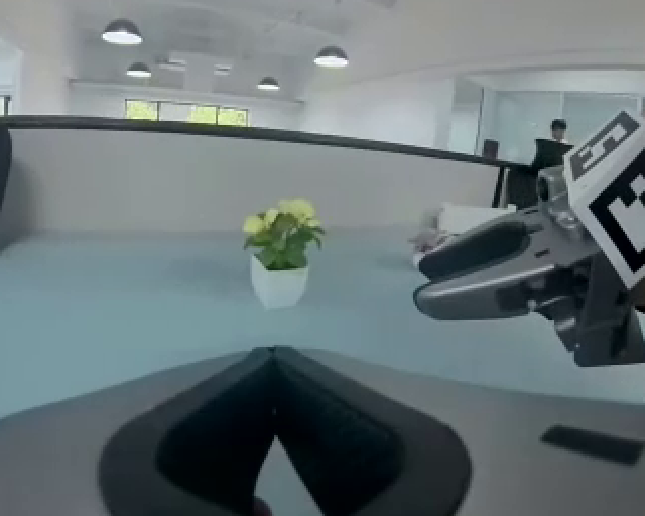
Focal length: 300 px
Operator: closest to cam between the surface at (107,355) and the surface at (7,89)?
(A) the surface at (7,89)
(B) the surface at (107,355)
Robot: (B)
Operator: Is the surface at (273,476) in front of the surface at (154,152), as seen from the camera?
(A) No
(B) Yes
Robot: (B)
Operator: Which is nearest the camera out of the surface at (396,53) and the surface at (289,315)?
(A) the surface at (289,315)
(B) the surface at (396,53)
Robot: (A)
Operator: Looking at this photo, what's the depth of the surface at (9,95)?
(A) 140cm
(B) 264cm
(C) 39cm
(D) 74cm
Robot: (B)
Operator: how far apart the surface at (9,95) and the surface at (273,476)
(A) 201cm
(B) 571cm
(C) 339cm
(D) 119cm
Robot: (B)
